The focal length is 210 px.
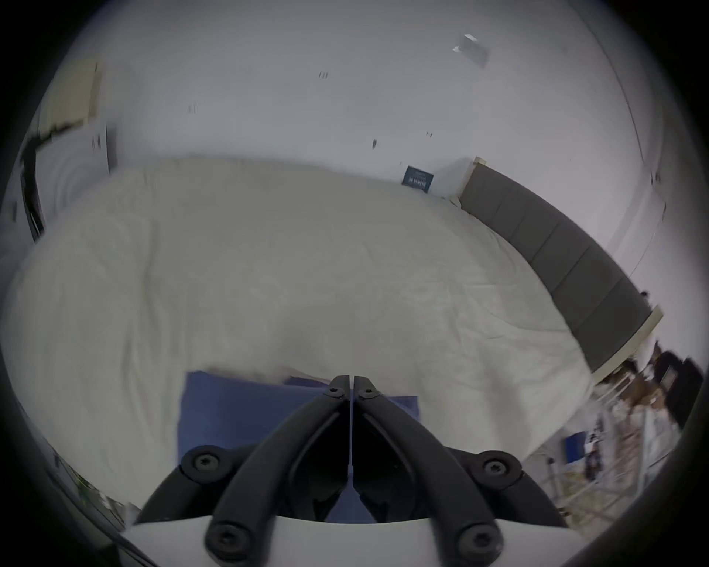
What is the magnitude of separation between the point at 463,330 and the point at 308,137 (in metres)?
1.03

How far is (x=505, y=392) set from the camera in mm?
273

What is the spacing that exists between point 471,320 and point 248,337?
0.39 m

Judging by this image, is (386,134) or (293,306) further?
(386,134)

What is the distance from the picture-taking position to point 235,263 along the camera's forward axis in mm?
313

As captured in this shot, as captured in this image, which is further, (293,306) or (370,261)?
(370,261)

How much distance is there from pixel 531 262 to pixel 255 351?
0.93m

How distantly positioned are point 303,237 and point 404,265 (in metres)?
0.22

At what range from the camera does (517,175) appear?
1.08m

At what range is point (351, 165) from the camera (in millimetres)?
988

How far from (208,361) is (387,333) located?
24.8 cm

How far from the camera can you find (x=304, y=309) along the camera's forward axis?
0.30m

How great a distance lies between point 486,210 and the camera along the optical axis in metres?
0.89

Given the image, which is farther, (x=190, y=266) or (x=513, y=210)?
(x=513, y=210)

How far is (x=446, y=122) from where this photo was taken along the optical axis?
848 millimetres

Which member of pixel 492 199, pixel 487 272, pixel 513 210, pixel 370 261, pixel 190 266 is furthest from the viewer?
pixel 492 199

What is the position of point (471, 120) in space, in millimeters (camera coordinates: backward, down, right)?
(-832, -936, 662)

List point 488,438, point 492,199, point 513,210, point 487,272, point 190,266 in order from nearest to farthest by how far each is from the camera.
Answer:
point 488,438, point 190,266, point 487,272, point 513,210, point 492,199

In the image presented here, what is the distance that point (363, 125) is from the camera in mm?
846

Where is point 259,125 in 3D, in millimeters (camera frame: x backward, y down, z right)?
(-752, -764, -454)

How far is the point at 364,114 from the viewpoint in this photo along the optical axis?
80.6 centimetres

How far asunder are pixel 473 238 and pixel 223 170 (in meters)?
0.97

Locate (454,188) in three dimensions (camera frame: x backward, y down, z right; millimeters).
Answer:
(-1142, -608, 631)
